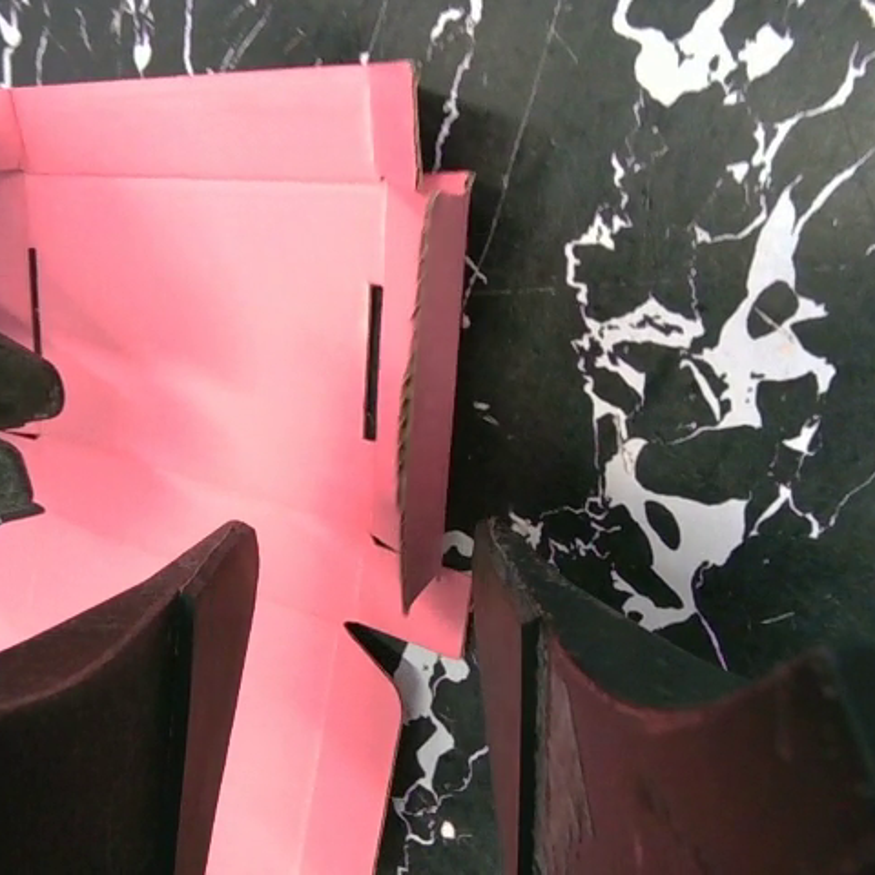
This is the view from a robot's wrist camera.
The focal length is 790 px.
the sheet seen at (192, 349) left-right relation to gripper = Left
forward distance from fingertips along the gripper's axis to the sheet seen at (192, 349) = 6.6cm
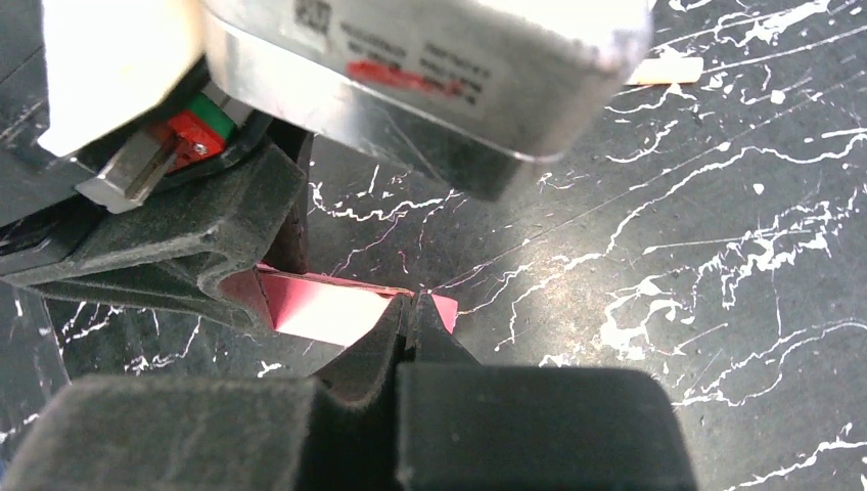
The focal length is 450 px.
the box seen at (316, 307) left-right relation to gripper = Left
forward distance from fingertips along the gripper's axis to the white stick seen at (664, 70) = 13.4cm
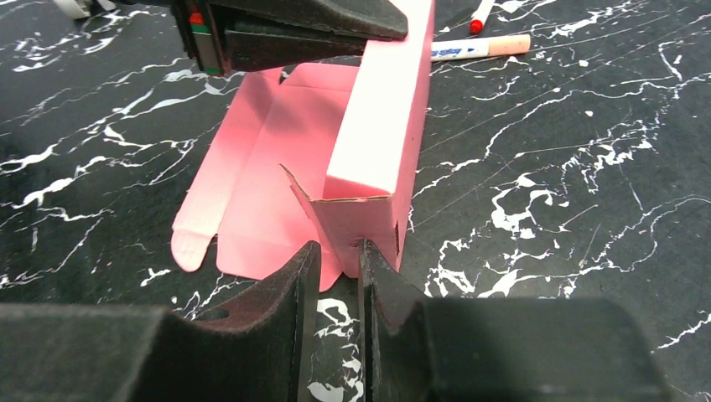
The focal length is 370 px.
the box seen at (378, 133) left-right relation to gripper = Right
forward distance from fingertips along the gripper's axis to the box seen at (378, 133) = 2.3cm
